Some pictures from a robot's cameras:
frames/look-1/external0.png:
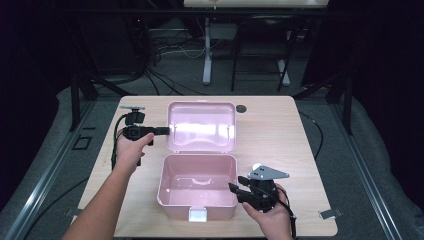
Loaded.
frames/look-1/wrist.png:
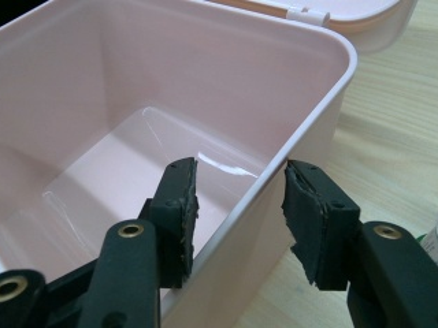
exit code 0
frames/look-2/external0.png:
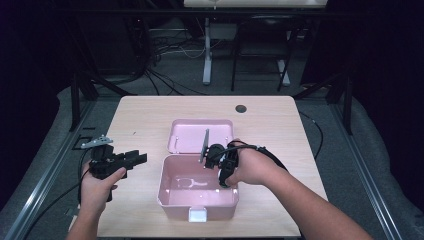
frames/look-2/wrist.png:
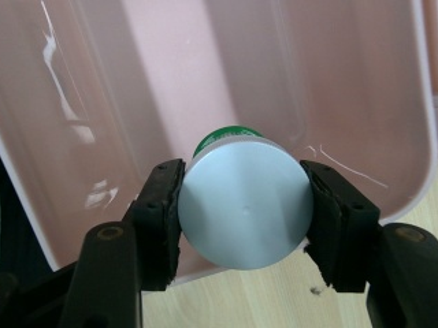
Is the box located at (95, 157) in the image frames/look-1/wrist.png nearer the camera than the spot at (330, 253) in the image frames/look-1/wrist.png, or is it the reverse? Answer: spot at (330, 253) in the image frames/look-1/wrist.png
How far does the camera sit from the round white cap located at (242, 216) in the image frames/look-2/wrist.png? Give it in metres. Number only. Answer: 0.084
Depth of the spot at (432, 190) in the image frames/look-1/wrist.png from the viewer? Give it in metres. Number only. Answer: 0.218
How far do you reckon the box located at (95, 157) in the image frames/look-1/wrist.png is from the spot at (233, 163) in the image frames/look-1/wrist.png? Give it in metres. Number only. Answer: 0.134
